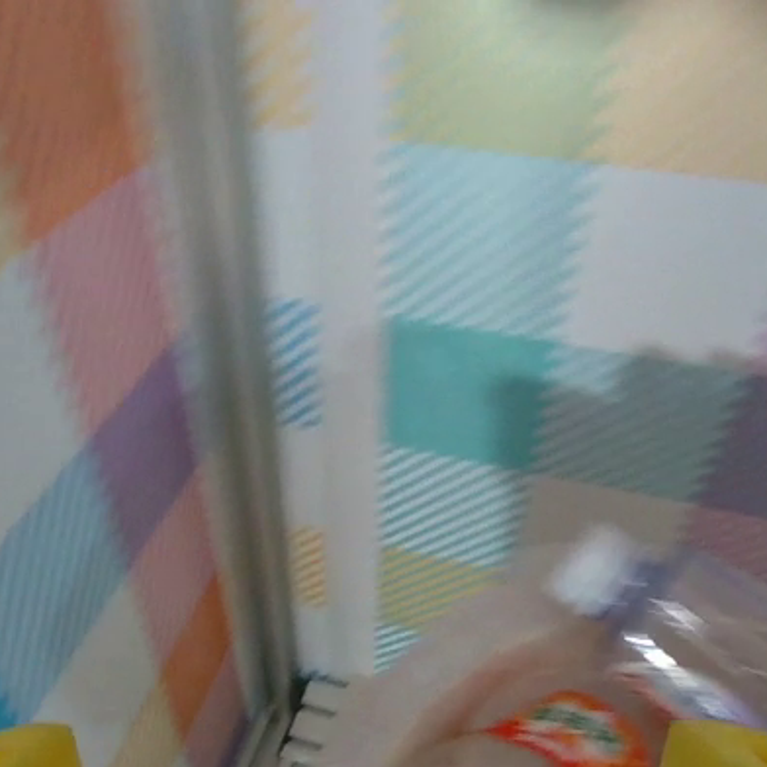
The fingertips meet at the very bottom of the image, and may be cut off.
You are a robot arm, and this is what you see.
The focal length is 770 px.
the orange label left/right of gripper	Right.
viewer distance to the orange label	26.0 cm.
